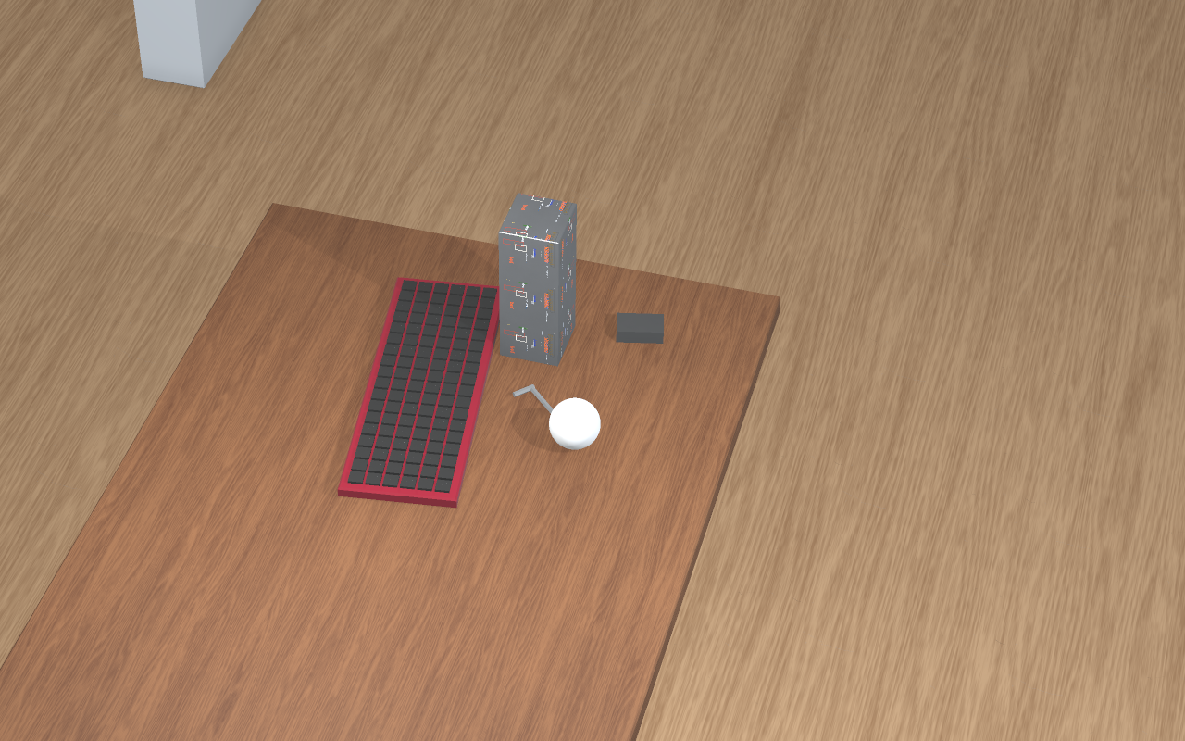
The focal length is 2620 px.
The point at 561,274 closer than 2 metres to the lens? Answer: nope
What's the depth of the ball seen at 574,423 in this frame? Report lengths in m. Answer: 2.85
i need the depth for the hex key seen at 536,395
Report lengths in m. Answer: 2.94
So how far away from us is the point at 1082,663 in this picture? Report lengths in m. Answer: 3.48
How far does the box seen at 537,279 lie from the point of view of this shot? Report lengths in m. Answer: 2.91
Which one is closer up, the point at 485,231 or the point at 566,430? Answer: point at 566,430
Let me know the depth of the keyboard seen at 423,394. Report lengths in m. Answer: 2.92
